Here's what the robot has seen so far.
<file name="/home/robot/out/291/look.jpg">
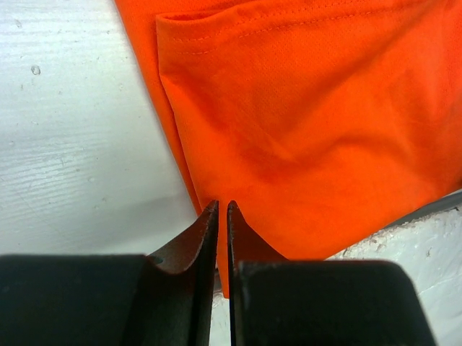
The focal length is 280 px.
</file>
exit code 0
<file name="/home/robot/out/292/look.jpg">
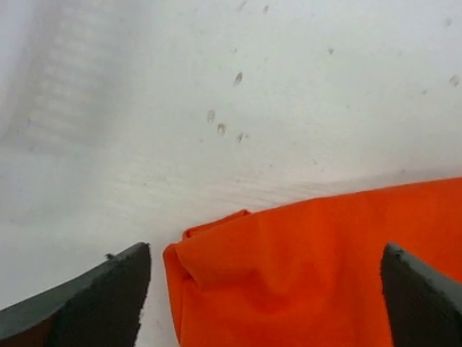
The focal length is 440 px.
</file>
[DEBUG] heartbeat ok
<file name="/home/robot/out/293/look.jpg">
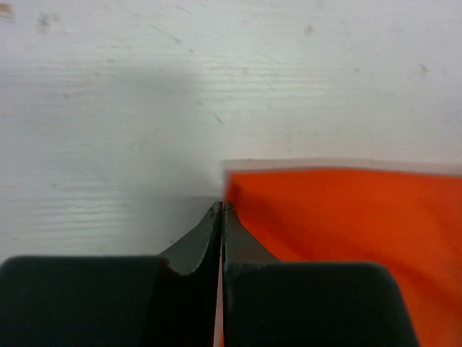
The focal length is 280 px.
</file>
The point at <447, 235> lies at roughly 19cm from the camera.
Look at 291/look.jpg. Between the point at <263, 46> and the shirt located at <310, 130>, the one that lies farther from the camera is the shirt located at <310, 130>.
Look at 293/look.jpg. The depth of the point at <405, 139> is 17cm.
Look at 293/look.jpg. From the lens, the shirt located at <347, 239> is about 17cm away.
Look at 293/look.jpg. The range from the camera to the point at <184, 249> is 9cm.
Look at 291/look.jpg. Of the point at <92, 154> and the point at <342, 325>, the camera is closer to the point at <342, 325>.
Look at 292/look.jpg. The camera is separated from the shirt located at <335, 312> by 26cm.
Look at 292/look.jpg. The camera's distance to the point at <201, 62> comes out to 31cm.
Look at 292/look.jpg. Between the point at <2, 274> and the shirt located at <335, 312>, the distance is 21cm.
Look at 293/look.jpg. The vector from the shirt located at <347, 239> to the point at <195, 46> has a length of 14cm.
